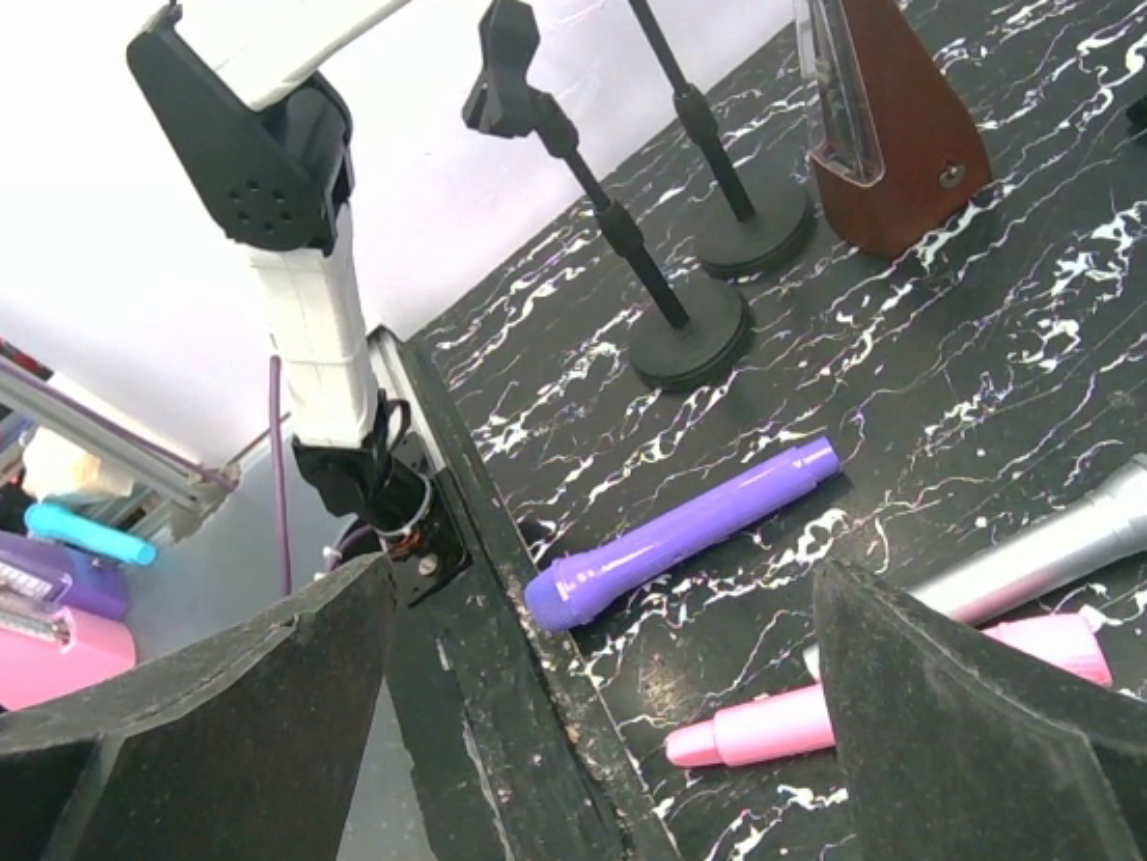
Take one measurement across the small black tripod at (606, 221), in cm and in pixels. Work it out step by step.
True size ≈ 29.0 cm
Edge pixels: (483, 53), (720, 376)
Size in the image = √((720 - 483)² + (376 - 53)²) = 401 px
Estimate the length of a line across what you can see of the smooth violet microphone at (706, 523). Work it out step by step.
True size ≈ 23.0 cm
Edge pixels: (531, 611), (837, 458)
Size in the image = √((837 - 531)² + (611 - 458)²) = 342 px
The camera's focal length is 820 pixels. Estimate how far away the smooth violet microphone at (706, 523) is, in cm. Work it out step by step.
Depth = focal length · true size / size in the image = 820 · 23.0 / 342 = 55.1 cm
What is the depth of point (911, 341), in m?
0.573
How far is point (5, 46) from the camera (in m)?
0.688
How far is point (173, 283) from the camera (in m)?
0.849
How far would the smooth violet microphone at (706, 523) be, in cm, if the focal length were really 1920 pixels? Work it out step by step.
Depth = focal length · true size / size in the image = 1920 · 23.0 / 342 = 129.1 cm
